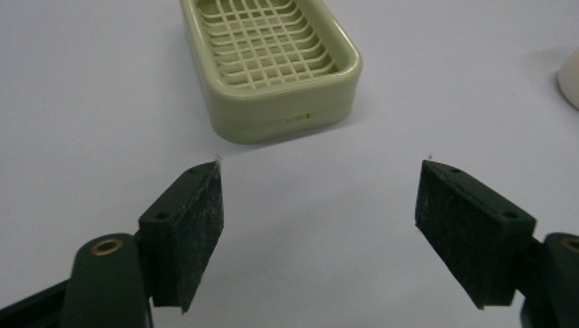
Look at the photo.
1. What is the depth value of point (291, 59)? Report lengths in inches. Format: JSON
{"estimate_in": 7.2}
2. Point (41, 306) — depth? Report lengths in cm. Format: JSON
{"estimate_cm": 5.8}
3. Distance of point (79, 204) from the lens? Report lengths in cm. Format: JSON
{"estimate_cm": 13.7}
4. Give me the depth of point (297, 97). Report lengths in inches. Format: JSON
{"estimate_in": 5.8}
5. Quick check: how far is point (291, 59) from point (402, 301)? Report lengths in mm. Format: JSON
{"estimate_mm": 144}
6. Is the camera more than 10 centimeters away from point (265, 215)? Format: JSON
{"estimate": true}
